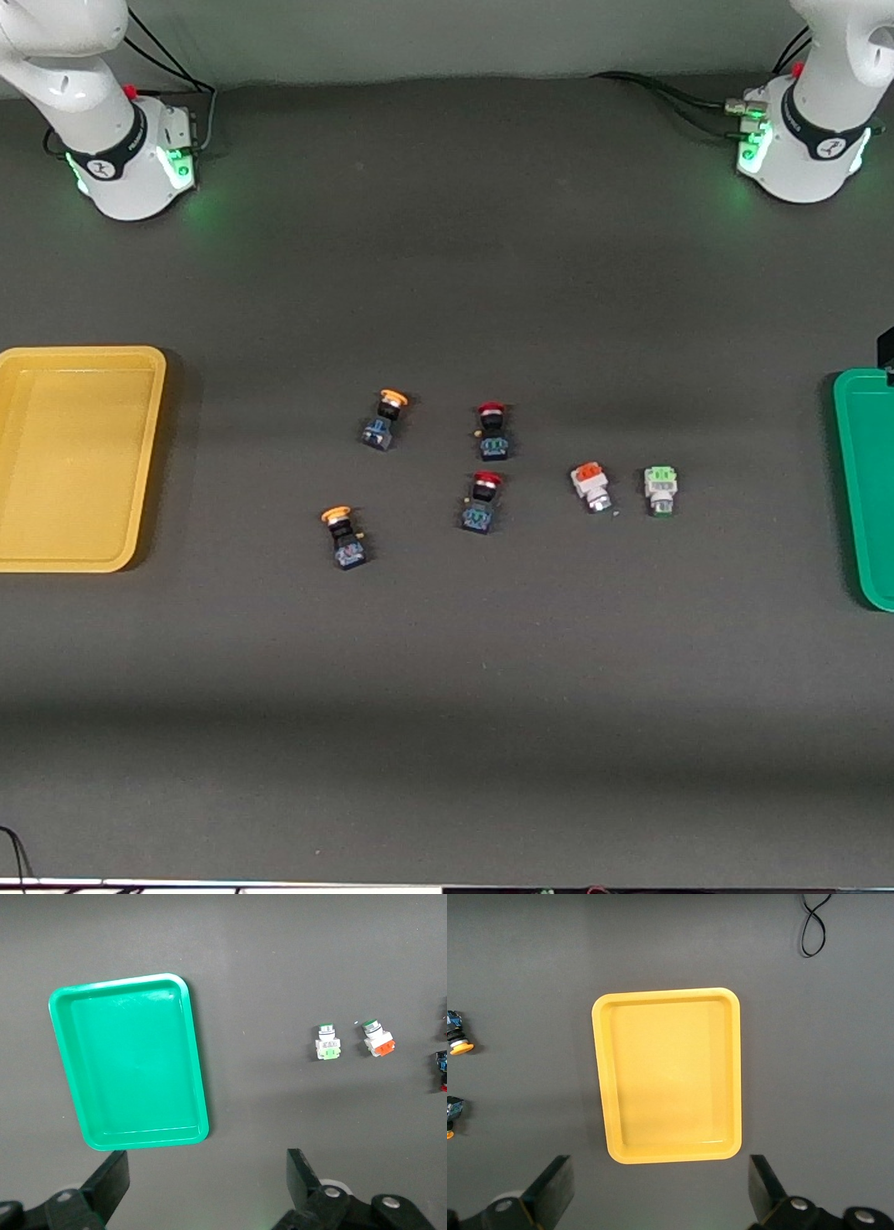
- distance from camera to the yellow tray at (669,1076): 58.7 centimeters
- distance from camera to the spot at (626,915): 52.8 centimeters
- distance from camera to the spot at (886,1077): 57.8 centimeters
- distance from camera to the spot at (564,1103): 60.5 centimeters
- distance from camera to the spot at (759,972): 54.2 centimeters
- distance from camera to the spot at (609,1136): 59.4 centimeters
